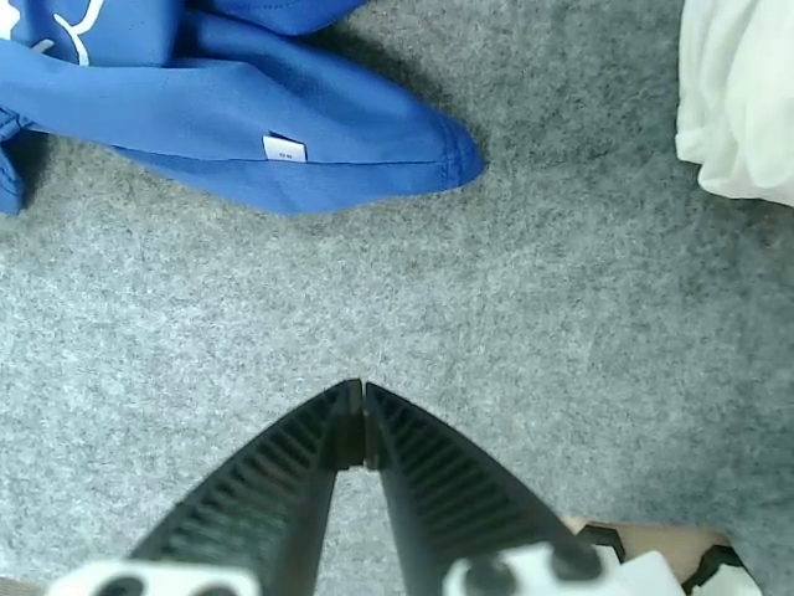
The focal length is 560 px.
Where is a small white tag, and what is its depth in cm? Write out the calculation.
Location: (279, 149)
Opposite edges: (265, 147), (305, 151)
Apparent span = sqrt((305 - 265)**2 + (151 - 147)**2) = 40 px
Real span ~ 1.4 cm
Distance from the camera = focal length * real span / apparent span = 560 * 1.4 / 40 = 19.6 cm
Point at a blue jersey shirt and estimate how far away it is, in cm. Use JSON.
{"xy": [196, 90], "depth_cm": 17.2}
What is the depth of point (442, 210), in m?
0.223
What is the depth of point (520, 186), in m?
0.218
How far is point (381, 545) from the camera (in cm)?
26.2
